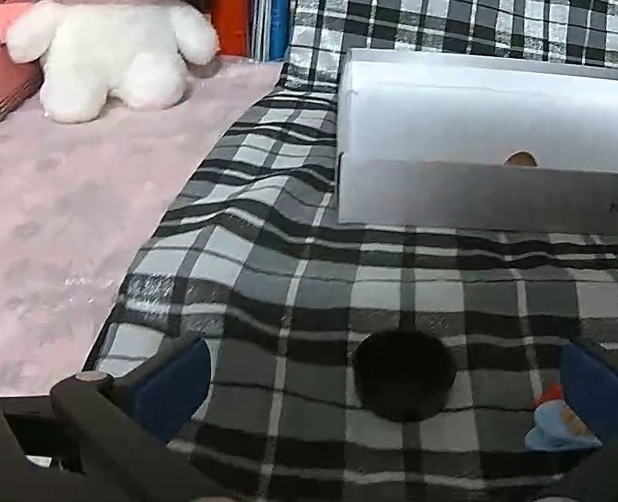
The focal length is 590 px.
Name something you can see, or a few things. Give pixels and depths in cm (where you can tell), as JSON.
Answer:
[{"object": "plaid cloth", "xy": [313, 280], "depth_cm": 24.1}, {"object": "white tray", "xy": [580, 202], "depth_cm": 26.0}, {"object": "brown nut", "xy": [522, 158]}]

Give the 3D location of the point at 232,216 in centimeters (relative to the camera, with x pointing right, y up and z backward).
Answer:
(-3.5, 1.5, -26.2)

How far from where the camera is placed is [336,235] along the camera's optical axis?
270 mm

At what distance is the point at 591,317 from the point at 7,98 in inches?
17.53

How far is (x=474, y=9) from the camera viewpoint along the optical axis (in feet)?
1.488

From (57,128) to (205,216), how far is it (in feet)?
0.667

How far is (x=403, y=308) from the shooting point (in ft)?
0.729

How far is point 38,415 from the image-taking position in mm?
88

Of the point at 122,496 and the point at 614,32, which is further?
the point at 614,32

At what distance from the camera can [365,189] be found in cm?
26.7

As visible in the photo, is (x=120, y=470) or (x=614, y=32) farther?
(x=614, y=32)

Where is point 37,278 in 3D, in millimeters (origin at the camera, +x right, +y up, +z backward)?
(-122, -14, -243)

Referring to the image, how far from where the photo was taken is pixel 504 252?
256 mm

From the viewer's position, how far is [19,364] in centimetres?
19.8

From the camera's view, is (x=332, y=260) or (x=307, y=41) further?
(x=307, y=41)

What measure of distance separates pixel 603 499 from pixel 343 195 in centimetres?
22.0

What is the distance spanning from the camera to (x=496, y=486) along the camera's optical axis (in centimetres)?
15.7

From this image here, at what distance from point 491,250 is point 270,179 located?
0.118 metres
